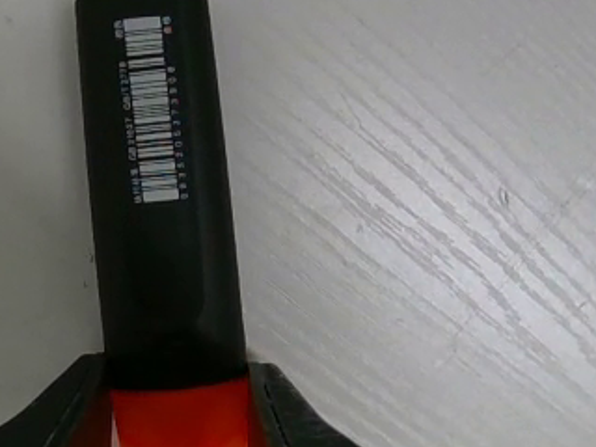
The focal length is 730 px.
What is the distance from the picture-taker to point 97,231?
0.133 metres

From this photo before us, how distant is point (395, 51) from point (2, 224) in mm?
84

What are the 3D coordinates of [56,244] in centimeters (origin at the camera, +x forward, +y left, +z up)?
(14.1, 4.8, -0.4)

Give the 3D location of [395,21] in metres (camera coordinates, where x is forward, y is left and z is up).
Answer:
(0.149, -0.018, 0.039)

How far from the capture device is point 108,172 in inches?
5.16

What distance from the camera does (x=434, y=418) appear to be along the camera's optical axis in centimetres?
15.7

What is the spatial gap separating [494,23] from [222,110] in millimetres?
56

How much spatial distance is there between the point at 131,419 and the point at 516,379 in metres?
0.086

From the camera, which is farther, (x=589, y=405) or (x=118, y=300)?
(x=589, y=405)

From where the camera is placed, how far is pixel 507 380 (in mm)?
159

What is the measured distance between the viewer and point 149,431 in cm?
13.1

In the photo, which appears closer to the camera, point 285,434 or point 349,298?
point 285,434

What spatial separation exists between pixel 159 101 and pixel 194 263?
0.098 ft

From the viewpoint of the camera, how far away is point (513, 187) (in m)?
0.156

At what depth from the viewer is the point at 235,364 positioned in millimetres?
136

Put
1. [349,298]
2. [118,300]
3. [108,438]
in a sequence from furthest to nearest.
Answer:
[349,298] → [118,300] → [108,438]

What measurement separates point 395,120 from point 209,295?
52 millimetres

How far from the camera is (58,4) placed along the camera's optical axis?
0.138 metres

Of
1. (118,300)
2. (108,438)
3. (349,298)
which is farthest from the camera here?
(349,298)

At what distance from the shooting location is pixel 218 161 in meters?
0.137

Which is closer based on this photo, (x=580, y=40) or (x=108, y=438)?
(x=108, y=438)

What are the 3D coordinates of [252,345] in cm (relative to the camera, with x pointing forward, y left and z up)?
(14.9, 1.0, -2.5)

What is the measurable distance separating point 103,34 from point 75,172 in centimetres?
2.7
